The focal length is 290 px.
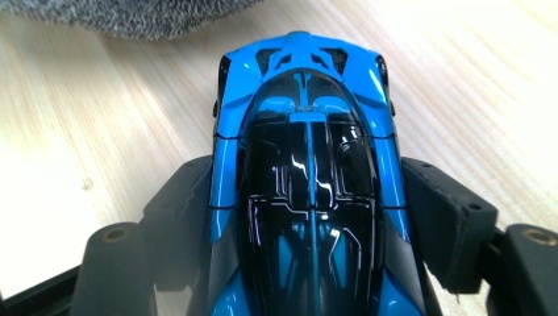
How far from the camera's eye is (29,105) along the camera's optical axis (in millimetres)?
156

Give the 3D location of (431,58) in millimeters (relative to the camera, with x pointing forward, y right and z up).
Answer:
(156, 84, 54)

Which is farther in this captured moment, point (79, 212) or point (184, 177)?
point (79, 212)

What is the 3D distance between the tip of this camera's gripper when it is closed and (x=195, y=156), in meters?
0.060

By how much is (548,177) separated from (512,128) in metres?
0.027

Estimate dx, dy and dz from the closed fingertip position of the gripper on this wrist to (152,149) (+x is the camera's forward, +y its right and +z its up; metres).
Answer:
(0.033, -0.073, 0.011)

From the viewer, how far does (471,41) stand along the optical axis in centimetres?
15.9

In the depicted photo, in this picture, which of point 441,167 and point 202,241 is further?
point 441,167

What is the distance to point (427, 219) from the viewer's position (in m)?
0.074

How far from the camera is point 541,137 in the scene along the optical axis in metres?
0.140

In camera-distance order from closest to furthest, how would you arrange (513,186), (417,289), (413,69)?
(417,289) < (513,186) < (413,69)

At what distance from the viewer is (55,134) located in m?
0.150

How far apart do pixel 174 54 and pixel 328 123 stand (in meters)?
0.122

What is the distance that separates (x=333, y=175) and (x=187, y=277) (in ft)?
0.147

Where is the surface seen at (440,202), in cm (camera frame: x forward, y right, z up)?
(6.9, 3.9, -1.1)

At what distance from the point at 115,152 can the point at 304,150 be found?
114 mm

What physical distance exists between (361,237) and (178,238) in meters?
0.044

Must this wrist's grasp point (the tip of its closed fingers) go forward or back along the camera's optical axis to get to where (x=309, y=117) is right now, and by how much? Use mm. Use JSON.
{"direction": "back", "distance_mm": 32}

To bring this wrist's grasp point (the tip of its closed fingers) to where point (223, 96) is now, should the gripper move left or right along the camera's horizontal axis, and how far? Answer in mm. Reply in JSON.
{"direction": "left", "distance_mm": 27}

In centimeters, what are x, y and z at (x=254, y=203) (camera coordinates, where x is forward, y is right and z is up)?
(7.5, -0.6, -1.2)

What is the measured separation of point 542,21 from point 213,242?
212 millimetres

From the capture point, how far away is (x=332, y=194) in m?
0.074

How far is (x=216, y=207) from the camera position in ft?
0.262

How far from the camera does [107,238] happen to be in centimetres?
6.0

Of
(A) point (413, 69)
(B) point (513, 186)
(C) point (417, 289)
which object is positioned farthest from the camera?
(A) point (413, 69)

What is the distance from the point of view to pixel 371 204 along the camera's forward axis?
75 mm
